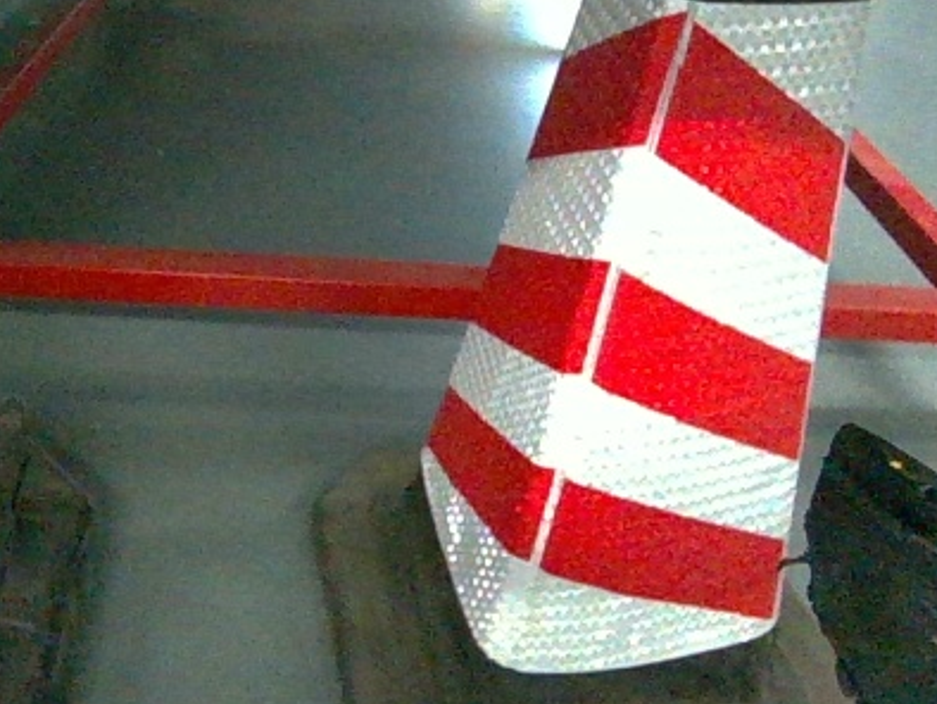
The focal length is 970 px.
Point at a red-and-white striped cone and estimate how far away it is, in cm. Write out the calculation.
Pixel: (610, 460)
Edges: (537, 138), (840, 184)
Size in pixels = √((840 - 537)² + (184 - 138)²) = 306 px
Actual size ≈ 15.9 cm
Distance = focal length × actual size / size in pixels = 970 × 15.9 / 306 = 50.4 cm
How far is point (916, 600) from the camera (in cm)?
8.3
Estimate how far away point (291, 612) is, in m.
0.734
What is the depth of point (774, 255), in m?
0.493
